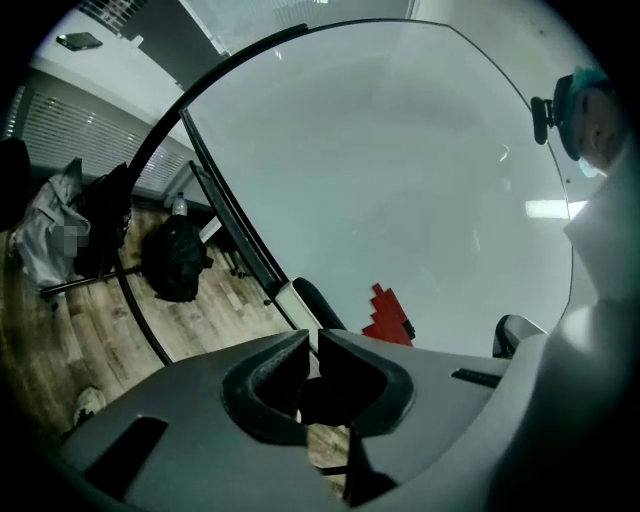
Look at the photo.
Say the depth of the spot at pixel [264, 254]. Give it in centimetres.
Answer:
17 centimetres
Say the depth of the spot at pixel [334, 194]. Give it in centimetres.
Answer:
16 centimetres
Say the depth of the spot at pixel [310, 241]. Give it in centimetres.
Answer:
16 centimetres
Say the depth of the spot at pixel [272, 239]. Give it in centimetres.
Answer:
17 centimetres
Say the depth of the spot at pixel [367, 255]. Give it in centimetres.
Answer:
16 centimetres
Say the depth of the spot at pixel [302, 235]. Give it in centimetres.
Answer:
16 centimetres
